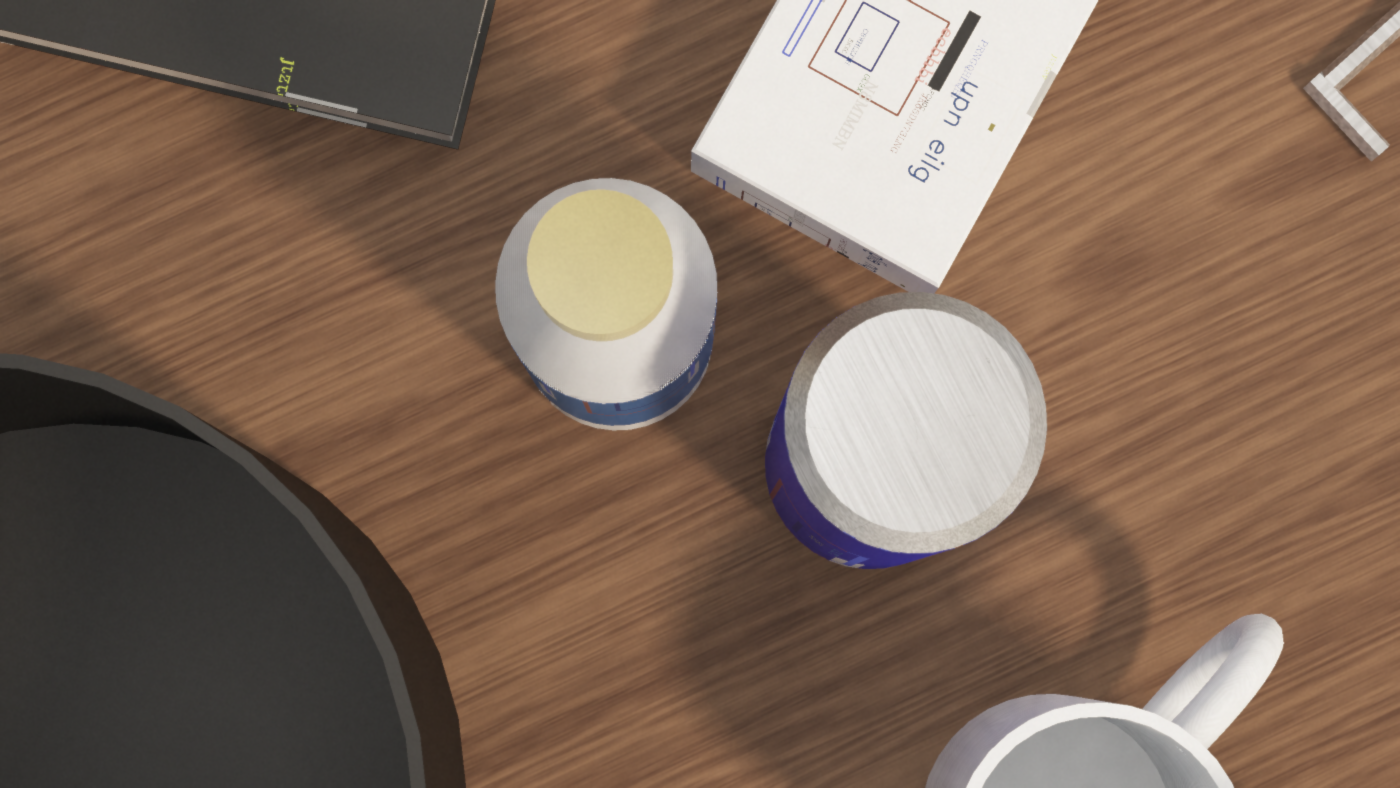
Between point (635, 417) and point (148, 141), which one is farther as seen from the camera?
point (148, 141)

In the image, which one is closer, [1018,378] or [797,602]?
[1018,378]

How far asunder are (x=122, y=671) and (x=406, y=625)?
95mm

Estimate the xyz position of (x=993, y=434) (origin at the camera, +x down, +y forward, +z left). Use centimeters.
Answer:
(0.8, 48.5, -5.9)

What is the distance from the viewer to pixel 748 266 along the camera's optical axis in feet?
2.046

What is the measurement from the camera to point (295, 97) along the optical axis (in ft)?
1.995

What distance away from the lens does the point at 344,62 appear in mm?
609

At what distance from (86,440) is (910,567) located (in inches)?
8.32

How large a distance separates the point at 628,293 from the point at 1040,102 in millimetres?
152

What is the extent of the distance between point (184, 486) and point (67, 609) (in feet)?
0.139

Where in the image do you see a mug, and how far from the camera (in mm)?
(1117, 741), 608 mm

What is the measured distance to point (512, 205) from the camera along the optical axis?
625 mm

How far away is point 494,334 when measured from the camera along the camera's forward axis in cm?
62.2

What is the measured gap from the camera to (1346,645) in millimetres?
615

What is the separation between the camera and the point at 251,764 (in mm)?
607

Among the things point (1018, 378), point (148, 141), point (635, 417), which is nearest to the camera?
point (1018, 378)

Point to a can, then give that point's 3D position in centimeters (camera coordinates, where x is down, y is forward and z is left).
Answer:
(905, 432), at (0.8, 48.5, -4.1)

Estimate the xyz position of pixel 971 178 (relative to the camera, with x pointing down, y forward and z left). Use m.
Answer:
(-0.053, 0.597, -0.067)

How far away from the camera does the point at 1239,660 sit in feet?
1.806
